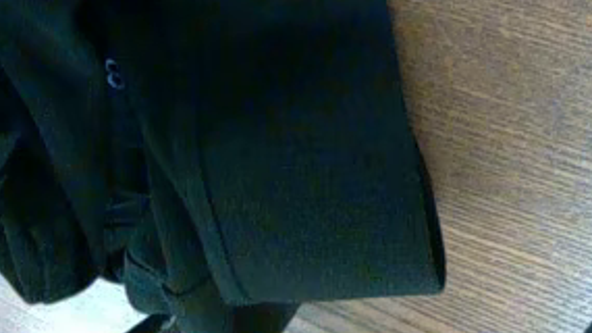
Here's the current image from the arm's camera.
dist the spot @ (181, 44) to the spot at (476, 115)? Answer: 9 cm
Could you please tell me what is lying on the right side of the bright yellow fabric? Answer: The fabric is actually very dark, close to black, and the brown wood-grain surface is visible to its right.
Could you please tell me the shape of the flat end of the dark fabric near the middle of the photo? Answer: Roughly rectangular.
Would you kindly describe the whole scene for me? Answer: A piece of very dark fabric, possibly a garment, lies folded and bunched up over much of the view. Beneath it is a brown surface with a wood-like grain, and a pale, bright area shows at the lower left.
